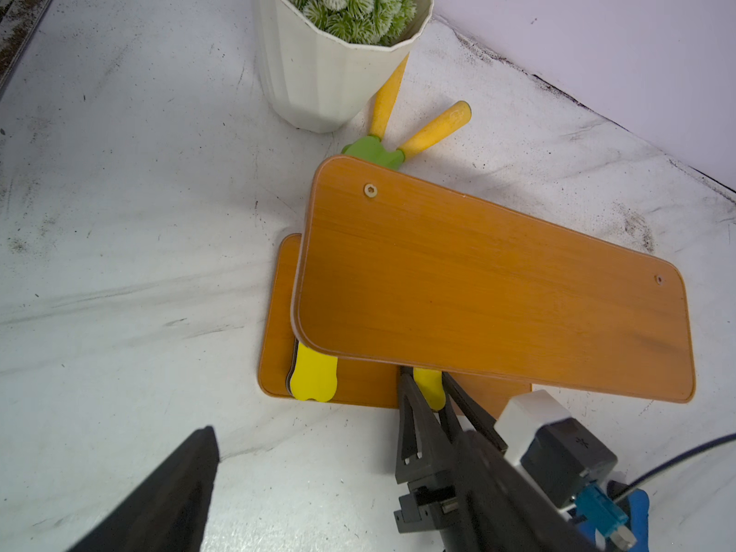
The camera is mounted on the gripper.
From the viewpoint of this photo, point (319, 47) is 20.4 centimetres away.
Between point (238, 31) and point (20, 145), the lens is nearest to point (20, 145).
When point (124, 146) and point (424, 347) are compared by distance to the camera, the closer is point (424, 347).
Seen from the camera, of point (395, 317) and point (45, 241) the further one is point (45, 241).
